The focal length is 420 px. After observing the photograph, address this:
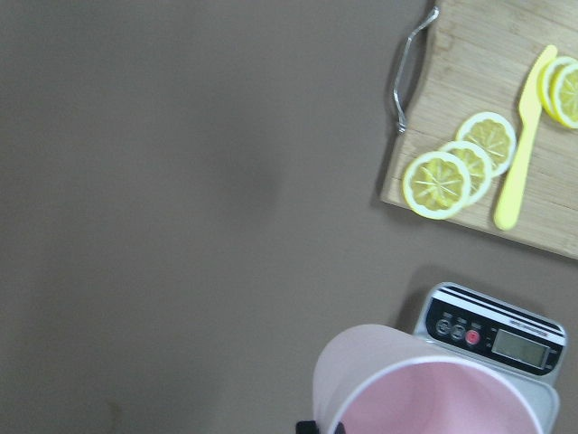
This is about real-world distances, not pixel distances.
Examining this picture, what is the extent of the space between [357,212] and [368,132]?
0.069 m

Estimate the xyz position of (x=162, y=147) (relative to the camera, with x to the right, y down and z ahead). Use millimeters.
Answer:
(-102, -57, 335)

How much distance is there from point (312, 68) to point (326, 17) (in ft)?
0.146

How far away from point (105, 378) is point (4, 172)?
17.6 cm

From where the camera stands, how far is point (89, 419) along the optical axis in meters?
0.328

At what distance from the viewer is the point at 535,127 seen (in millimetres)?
369

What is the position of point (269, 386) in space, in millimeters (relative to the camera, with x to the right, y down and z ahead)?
(-17, 140, 352)

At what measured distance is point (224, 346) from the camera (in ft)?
1.134

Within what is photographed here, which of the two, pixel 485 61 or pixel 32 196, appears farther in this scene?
pixel 485 61

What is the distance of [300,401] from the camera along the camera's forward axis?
0.357 m

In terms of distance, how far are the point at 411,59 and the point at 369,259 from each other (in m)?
0.172

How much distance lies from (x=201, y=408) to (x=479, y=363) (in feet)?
0.759

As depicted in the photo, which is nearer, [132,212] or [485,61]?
[132,212]

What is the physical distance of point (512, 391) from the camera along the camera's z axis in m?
0.193

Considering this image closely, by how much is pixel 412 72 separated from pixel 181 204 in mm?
220

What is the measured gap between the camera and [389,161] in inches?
14.26

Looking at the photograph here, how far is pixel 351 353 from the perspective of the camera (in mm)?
194

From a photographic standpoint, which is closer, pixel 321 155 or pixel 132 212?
pixel 132 212

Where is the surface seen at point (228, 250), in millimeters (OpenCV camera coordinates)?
(-50, 25, 345)

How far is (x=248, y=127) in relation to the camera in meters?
0.346

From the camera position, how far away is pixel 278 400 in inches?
13.92
